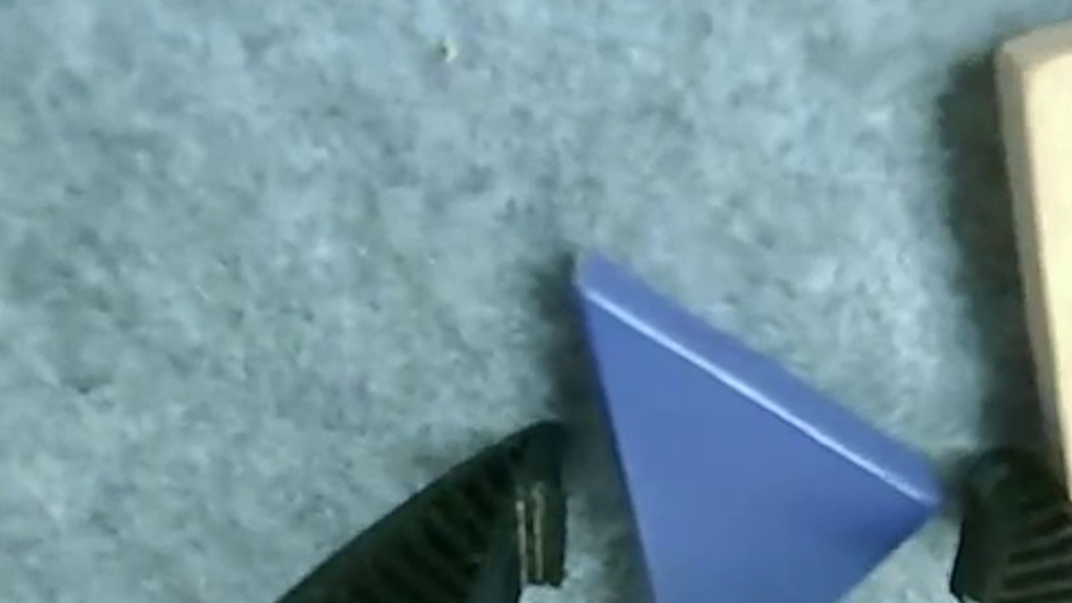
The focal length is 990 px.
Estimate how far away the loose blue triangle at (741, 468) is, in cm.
10.7
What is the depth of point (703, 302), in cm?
10.6
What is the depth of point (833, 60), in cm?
9.5
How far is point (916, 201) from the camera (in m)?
0.101
